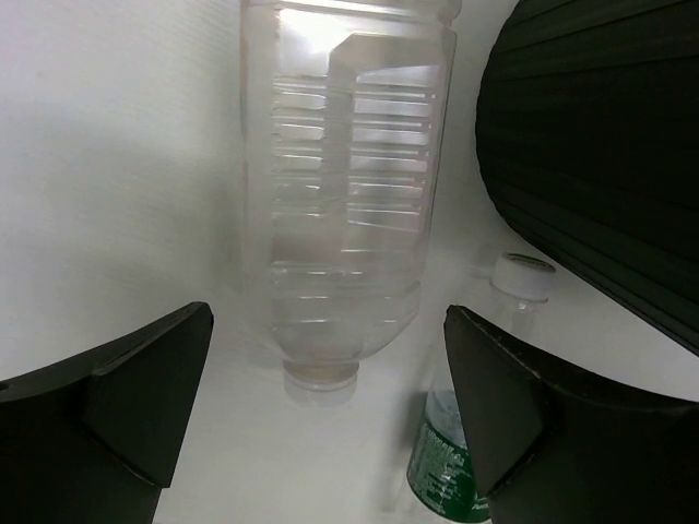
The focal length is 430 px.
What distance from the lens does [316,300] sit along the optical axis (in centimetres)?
17.4

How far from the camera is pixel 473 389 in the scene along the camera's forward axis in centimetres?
11.8

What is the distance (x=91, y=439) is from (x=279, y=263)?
94mm

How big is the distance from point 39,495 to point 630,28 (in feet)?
0.63

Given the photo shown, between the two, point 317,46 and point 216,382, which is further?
point 216,382

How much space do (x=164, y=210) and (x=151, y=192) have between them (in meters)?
0.01

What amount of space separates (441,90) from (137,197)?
0.16m

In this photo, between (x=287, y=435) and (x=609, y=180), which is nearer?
(x=609, y=180)

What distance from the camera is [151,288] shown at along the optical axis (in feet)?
0.78

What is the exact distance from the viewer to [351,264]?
6.77 inches

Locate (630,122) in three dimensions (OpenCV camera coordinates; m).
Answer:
(0.089, -0.044, 0.130)

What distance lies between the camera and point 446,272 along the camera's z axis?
0.883 ft

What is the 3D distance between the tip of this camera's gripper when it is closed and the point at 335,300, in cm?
2.7

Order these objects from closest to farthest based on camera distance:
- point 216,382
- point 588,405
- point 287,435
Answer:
point 588,405 < point 216,382 < point 287,435

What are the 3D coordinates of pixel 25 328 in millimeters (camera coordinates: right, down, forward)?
(-174, 34, 233)

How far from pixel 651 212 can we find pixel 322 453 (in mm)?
255

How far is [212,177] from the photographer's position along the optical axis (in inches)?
8.81

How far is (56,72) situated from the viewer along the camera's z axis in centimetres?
19.5

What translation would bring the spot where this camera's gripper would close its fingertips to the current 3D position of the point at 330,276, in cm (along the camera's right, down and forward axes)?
(0.1, -1.3, 2.2)

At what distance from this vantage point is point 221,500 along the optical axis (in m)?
0.30

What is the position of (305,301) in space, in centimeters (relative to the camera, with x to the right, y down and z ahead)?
(-1.4, 1.4, 17.3)

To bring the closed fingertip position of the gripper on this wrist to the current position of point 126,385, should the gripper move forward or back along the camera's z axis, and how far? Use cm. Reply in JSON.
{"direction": "back", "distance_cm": 5.5}

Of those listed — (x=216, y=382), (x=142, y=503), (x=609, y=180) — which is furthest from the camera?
(x=216, y=382)

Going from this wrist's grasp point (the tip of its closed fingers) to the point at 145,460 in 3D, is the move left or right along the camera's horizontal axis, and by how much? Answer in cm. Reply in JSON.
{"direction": "left", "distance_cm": 4.2}

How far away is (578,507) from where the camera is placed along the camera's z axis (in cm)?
6.9

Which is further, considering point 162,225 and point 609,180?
point 162,225

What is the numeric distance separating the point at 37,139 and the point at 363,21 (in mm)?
166
